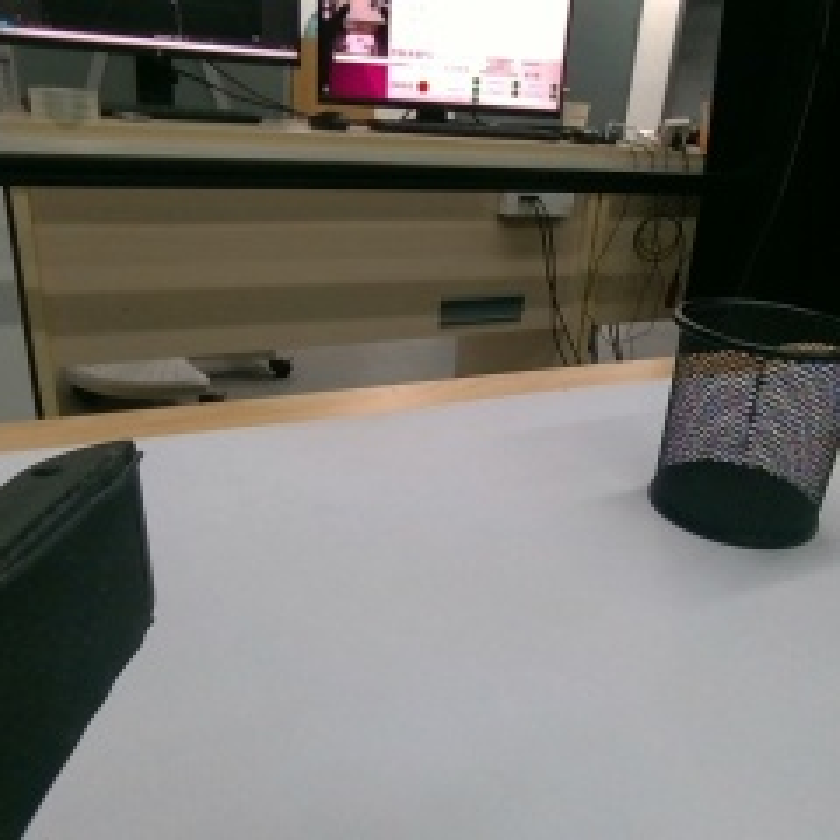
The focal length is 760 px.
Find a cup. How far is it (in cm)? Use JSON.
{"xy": [771, 358], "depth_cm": 32.0}
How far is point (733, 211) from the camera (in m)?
1.516
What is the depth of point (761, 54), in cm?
141.1
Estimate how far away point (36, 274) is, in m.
1.303
